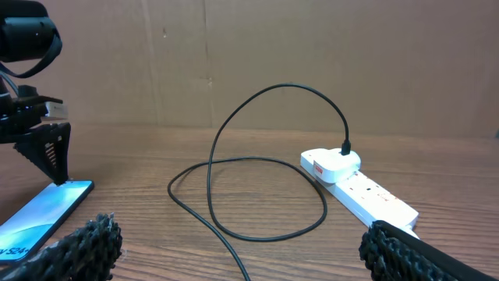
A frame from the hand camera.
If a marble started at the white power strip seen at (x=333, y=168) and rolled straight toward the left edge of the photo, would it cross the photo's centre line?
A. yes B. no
A. yes
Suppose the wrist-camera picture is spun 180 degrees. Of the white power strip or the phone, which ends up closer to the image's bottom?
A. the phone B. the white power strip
B. the white power strip
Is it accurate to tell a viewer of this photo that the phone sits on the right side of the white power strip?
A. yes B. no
B. no
